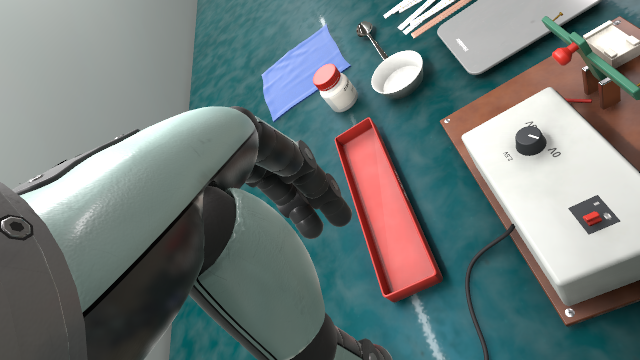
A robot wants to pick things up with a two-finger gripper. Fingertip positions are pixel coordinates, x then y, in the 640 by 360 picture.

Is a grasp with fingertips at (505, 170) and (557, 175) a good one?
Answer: No

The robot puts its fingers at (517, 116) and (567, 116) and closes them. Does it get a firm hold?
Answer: No

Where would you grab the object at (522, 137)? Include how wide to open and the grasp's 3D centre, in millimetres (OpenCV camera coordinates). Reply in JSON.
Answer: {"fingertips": [[507, 150], [556, 135]], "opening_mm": 52, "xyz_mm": [242, -42, 440]}

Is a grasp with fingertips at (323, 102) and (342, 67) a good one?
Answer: Yes

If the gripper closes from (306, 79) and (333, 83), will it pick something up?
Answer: No

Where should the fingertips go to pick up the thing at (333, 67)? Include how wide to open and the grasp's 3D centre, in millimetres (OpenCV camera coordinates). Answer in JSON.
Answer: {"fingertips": [[317, 98], [348, 72]], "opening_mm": 80, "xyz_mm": [26, -192, 776]}

